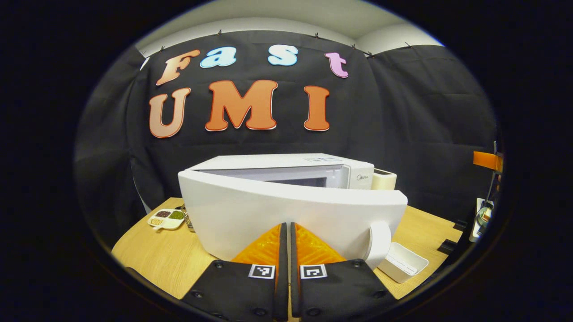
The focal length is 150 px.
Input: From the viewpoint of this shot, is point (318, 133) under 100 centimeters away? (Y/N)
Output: Y
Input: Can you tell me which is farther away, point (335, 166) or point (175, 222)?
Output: point (175, 222)
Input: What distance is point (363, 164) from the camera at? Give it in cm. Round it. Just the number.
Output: 26
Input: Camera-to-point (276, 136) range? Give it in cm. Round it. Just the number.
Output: 73
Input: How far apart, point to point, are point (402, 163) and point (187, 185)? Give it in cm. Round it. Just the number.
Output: 115
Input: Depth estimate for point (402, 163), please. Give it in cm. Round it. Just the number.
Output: 77
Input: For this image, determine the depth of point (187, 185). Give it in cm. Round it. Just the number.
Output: 20
